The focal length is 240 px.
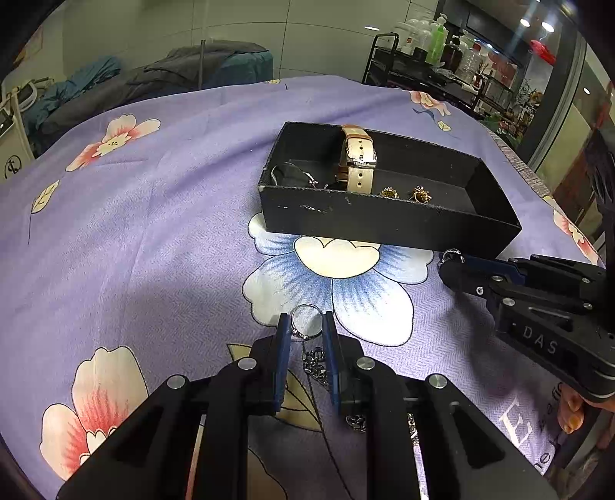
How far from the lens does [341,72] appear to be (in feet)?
3.23

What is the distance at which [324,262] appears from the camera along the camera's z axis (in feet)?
0.50

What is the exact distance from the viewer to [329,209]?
0.468 feet

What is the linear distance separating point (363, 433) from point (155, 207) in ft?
0.68

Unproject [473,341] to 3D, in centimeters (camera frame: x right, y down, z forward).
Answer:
(10.9, 5.4, 11.9)

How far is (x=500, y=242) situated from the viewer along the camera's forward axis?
13.9cm

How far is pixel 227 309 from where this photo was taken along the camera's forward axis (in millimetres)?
129

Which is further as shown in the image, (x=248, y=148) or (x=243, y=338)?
(x=248, y=148)

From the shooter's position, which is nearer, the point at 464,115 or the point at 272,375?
the point at 272,375

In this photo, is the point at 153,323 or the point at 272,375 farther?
the point at 153,323

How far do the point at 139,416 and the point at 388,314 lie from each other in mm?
133

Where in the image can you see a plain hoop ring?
[306,321]

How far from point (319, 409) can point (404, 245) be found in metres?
0.12

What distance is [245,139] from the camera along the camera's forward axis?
19.0cm

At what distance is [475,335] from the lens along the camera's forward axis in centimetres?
12.2

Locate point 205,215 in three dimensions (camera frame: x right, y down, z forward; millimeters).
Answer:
(-78, -33, 167)

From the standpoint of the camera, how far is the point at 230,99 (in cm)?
28.6

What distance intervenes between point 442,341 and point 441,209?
8.2 centimetres
